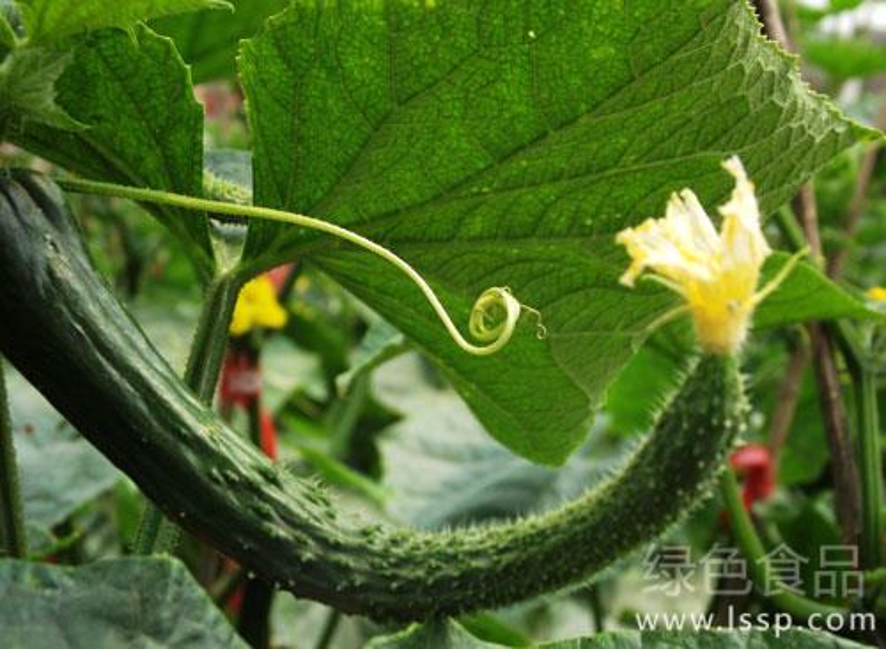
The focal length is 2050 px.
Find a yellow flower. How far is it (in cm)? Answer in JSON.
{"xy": [707, 261], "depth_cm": 46.9}
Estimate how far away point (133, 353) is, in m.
0.525
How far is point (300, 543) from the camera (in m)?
0.527
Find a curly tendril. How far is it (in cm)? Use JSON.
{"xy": [482, 312], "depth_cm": 52.8}
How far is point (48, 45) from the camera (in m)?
0.507
